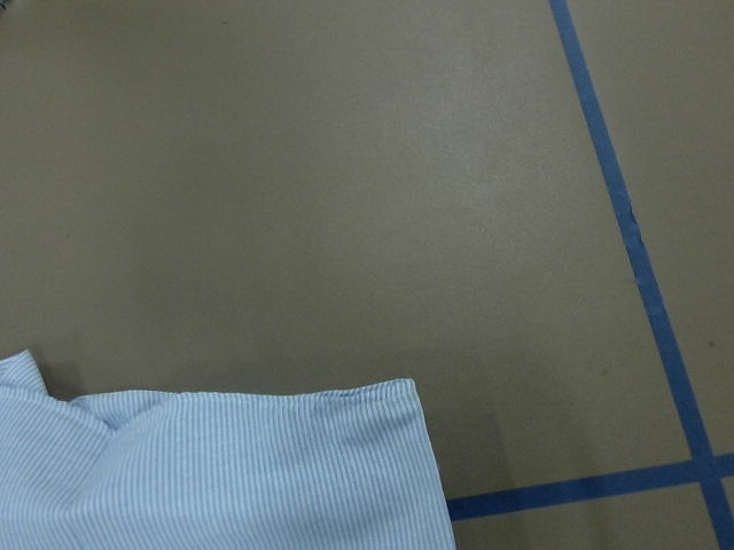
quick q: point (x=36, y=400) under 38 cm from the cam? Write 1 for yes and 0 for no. 1
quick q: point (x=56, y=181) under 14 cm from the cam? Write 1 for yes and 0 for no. 0
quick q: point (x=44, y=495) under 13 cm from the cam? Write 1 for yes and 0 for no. 0
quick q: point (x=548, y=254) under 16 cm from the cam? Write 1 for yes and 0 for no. 0
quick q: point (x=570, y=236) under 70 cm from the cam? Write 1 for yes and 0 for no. 1
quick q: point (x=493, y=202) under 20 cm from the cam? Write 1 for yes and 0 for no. 0
